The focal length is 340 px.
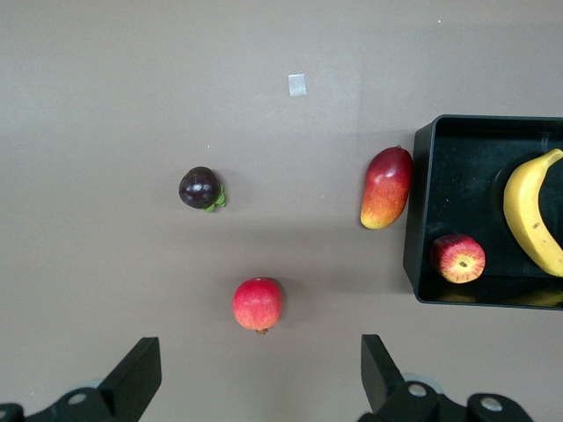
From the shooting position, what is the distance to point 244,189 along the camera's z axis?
533 mm

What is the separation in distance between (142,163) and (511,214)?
1.842 ft

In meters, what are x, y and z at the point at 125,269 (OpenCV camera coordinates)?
(-0.269, 0.093, 0.575)

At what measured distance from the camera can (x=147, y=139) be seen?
0.53 meters

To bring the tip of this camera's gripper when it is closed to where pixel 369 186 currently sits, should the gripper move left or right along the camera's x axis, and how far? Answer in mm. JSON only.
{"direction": "right", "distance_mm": 130}

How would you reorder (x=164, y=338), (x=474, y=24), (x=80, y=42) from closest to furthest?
(x=474, y=24), (x=80, y=42), (x=164, y=338)

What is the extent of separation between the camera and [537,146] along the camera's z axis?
1.616 ft

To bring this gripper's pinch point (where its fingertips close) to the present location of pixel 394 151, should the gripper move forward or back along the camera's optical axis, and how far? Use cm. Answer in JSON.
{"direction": "forward", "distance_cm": 30.2}

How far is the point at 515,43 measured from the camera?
0.47m

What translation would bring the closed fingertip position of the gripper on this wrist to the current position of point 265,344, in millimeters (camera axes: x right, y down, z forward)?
(-22, 159, 418)

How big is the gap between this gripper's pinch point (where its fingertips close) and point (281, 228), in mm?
378

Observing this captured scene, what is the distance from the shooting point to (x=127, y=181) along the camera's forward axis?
0.55 metres

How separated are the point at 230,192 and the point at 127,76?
0.23 meters

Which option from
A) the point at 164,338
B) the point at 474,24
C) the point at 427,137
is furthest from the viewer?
the point at 164,338

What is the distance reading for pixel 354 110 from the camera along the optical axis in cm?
49.9

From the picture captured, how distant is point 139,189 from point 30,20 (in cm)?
29.3

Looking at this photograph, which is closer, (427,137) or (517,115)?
(427,137)

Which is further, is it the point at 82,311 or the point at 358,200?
the point at 82,311

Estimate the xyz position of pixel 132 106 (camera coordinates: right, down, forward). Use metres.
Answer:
(-0.234, -0.166, 0.521)

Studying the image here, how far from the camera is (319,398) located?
1.955 ft

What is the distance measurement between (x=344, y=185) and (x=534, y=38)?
325 mm

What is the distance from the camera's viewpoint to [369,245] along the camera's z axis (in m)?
0.54

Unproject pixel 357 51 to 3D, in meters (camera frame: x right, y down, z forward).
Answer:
(0.105, -0.233, 0.483)

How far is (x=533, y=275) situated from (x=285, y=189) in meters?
0.41

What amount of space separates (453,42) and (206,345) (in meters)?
0.61

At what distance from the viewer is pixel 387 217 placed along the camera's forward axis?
478mm

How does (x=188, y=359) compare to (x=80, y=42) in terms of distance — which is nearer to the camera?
(x=80, y=42)
